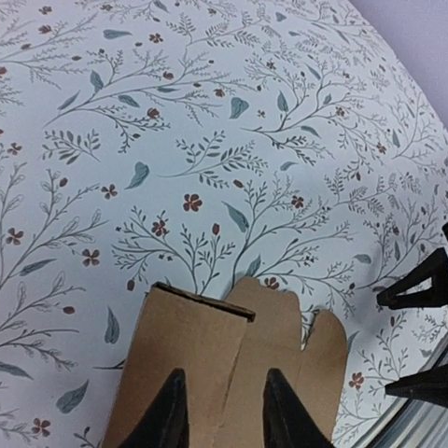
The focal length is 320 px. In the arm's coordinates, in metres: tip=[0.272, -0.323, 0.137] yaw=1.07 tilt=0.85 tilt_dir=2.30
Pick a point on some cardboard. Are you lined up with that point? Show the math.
Cardboard: at (225, 349)
Where the gripper would land, going straight down: (190, 368)
Gap right in the image ≈ 0.017 m
Gap up in the image ≈ 0.009 m
Image right, in the arm's axes = (cos(yaw), sin(yaw)) = (cos(1.07), sin(1.07)) = (0.480, 0.877)
Image up, in the arm's axes = (-sin(yaw), cos(yaw)) = (-0.877, 0.480)
Move = gap right · image right + gap up · image up = 0.017 · (0.480, 0.877) + 0.009 · (-0.877, 0.480) = (0.000, 0.019) m
Target = tip + move = (0.272, -0.323) + (0.000, 0.019) = (0.272, -0.304) m
Length of the move = √(0.000² + 0.019²) = 0.019 m
Lined up (within 0.02 m)? 0.019 < 0.02, so yes
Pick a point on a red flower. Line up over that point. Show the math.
Red flower: at (194, 203)
Where the gripper would land, going straight down: (190, 368)
Gap right in the image ≈ 0.024 m
Gap up in the image ≈ 0.121 m
Image right, in the arm's axes = (cos(yaw), sin(yaw)) = (cos(1.07), sin(1.07)) = (0.480, 0.877)
Image up, in the arm's axes = (-sin(yaw), cos(yaw)) = (-0.877, 0.480)
Move = gap right · image right + gap up · image up = 0.024 · (0.480, 0.877) + 0.121 · (-0.877, 0.480) = (-0.095, 0.079) m
Target = tip + move = (0.272, -0.323) + (-0.095, 0.079) = (0.177, -0.244) m
Length of the move = √((-0.095)² + 0.079²) = 0.124 m
Lined up already (within 0.02 m)? 0.124 ≥ 0.02, so no
